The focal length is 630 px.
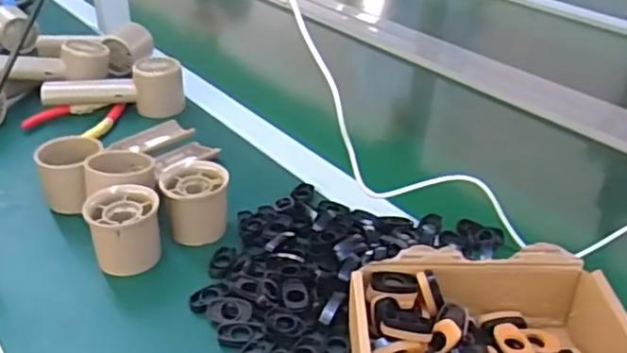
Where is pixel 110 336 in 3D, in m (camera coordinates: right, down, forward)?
(-0.146, 0.115, 0.451)

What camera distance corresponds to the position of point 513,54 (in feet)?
4.75

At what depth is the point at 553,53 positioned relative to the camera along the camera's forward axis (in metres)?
1.38

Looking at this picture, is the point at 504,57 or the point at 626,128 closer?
the point at 626,128

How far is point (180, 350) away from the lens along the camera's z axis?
0.44m

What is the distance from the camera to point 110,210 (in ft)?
1.65

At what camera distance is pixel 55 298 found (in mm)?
482

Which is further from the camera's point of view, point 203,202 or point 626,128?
point 626,128

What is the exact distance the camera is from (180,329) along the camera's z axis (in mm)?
456

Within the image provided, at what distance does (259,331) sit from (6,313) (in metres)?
0.19

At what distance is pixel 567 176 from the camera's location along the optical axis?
4.194 ft

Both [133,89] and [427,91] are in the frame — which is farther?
[427,91]

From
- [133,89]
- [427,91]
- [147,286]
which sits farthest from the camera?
[427,91]

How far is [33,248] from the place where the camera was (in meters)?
0.53

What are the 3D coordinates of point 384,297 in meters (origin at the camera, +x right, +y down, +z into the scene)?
(0.047, 0.080, 0.412)

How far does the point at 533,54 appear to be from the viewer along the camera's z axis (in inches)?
55.73

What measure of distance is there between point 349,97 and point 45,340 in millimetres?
1614

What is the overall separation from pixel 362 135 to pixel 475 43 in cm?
46.7

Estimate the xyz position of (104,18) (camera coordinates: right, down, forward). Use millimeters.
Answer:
(-311, -235, 932)

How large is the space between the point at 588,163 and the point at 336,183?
788 mm

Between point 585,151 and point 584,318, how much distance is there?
887 millimetres

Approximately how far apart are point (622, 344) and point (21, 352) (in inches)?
15.44

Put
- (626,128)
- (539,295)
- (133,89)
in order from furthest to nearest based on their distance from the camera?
(626,128)
(133,89)
(539,295)
